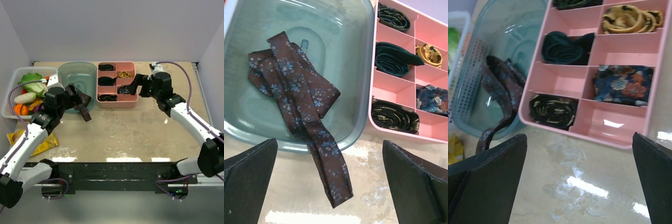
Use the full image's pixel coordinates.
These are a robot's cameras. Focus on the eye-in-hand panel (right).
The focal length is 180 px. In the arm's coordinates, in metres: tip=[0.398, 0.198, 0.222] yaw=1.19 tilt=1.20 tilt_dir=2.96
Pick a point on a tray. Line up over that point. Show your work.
Tray: pixel (614, 137)
Going straight down, the gripper lands at: (619, 148)
Error right in the image ≈ -0.030 m
Error up in the image ≈ 0.028 m
Image right, in the arm's axes = (cos(yaw), sin(yaw)) = (cos(1.19), sin(1.19)) = (0.372, 0.928)
Image up, in the arm's axes = (-sin(yaw), cos(yaw)) = (-0.928, 0.372)
Move = error right * image right + error up * image up = -0.030 * (0.372, 0.928) + 0.028 * (-0.928, 0.372) = (-0.037, -0.017) m
Target = tip + move = (0.398, 0.198) + (-0.037, -0.017) = (0.361, 0.181) m
Distance to move = sqrt((-0.037)^2 + (-0.017)^2) = 0.041 m
Lined up already (within 0.02 m)? 0.041 >= 0.02, so no
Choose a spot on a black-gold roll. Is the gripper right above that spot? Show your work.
Black-gold roll: pixel (552, 110)
Going straight down, the gripper lands at: (619, 148)
Error right in the image ≈ -0.144 m
Error up in the image ≈ 0.086 m
Image right, in the arm's axes = (cos(yaw), sin(yaw)) = (cos(1.19), sin(1.19)) = (0.372, 0.928)
Image up, in the arm's axes = (-sin(yaw), cos(yaw)) = (-0.928, 0.372)
Move = error right * image right + error up * image up = -0.144 * (0.372, 0.928) + 0.086 * (-0.928, 0.372) = (-0.133, -0.102) m
Target = tip + move = (0.398, 0.198) + (-0.133, -0.102) = (0.265, 0.096) m
Distance to move = sqrt((-0.133)^2 + (-0.102)^2) = 0.168 m
Lined up (within 0.02 m)? 0.168 >= 0.02, so no
